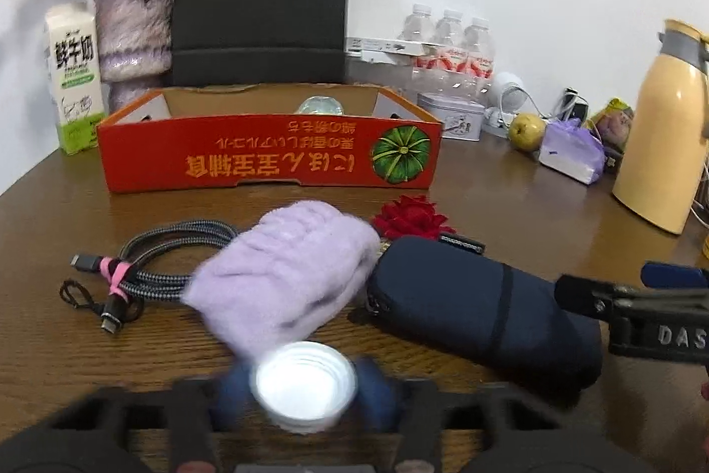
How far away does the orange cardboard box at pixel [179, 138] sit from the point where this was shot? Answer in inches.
approx. 11.9 inches
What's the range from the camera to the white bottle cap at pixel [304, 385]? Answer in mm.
approx. 136 millimetres
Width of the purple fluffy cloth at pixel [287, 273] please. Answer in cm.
approx. 5.8 centimetres
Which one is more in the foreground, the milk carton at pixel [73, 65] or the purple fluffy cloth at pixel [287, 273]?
the purple fluffy cloth
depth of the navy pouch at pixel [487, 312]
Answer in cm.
approx. 16.7 centimetres
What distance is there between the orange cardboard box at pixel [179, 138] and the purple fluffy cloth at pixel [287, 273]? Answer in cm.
approx. 20.8 centimetres
